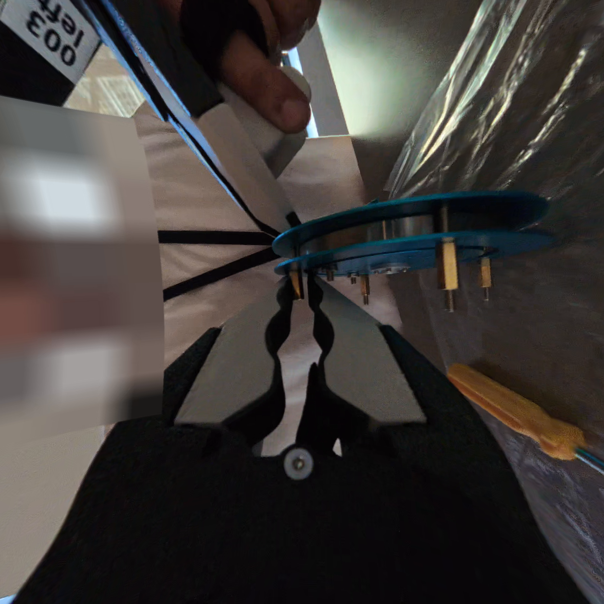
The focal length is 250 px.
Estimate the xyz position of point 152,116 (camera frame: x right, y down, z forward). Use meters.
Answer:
(-0.176, -0.218, 0.298)

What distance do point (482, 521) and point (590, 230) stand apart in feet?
0.380

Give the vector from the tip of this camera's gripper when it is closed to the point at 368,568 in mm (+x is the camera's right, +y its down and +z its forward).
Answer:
(11, 56, -113)

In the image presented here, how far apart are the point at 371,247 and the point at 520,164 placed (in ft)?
0.319

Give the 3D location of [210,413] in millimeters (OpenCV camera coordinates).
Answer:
(-23, 29, 65)

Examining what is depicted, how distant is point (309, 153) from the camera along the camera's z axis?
0.297 m

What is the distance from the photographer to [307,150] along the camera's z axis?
0.980 feet

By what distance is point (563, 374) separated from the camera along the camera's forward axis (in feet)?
0.377

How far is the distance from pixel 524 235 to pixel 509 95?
8.7cm

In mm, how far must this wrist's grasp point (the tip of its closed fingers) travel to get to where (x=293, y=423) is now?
208

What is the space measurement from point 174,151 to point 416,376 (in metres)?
0.345

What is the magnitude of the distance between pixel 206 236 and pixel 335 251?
0.234 m

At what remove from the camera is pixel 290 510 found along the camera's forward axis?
4.5cm

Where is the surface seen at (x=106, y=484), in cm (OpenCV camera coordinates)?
(-4.0, 3.7, 5.2)

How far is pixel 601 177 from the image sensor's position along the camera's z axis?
0.091 metres

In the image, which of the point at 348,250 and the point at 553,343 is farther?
the point at 553,343

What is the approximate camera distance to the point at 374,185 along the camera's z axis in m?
0.259

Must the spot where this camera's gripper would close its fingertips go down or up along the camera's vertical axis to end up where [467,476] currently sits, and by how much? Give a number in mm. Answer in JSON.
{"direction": "down", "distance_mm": 52}

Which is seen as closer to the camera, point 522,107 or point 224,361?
point 224,361

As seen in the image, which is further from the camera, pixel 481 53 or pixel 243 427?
pixel 481 53

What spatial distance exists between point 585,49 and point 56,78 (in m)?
0.238

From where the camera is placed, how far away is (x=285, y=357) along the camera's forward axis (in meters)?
0.275

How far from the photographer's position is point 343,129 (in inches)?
12.27

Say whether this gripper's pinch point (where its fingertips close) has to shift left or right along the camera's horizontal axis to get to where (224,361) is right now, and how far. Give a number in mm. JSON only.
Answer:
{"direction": "left", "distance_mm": 24}

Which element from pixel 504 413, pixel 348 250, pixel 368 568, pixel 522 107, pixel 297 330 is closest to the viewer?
pixel 368 568

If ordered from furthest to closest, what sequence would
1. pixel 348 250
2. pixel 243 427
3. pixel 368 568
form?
1. pixel 348 250
2. pixel 243 427
3. pixel 368 568

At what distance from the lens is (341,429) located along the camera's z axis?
7.1 centimetres
